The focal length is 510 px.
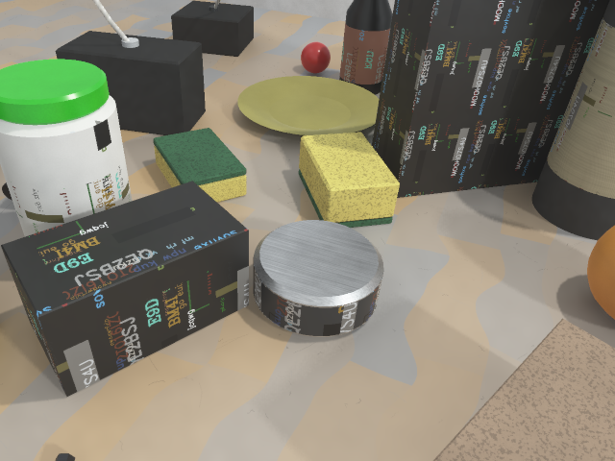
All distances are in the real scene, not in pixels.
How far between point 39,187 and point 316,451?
0.218 m

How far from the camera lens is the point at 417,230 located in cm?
42.1

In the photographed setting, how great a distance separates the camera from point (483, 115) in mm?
429

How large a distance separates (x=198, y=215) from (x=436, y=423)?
0.588ft

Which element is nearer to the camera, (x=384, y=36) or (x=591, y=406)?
(x=591, y=406)

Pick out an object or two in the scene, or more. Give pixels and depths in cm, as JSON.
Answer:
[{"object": "plate", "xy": [309, 105], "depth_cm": 59.8}, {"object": "box", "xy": [130, 280], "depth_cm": 26.2}, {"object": "sponge", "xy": [201, 163], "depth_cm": 43.0}, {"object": "ball", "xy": [315, 57], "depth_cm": 66.4}]

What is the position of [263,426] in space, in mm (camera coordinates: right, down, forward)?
(-23, 104, 270)

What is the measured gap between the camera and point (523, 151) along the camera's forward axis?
0.466 metres

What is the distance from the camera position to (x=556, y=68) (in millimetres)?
422

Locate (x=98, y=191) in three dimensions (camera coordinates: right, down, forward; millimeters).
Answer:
(-132, -24, 316)

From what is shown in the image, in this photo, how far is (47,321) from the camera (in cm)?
24.1

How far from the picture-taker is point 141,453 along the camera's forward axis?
0.253 m

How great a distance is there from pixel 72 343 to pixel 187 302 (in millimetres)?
67

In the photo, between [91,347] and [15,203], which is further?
[15,203]

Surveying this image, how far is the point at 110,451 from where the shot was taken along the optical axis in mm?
253

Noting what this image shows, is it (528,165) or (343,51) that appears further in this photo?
(343,51)

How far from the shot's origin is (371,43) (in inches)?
23.63

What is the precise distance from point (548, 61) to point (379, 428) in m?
0.317
